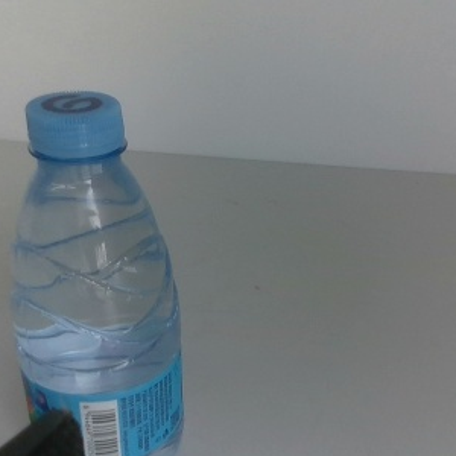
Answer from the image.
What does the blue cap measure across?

about 0.030 m

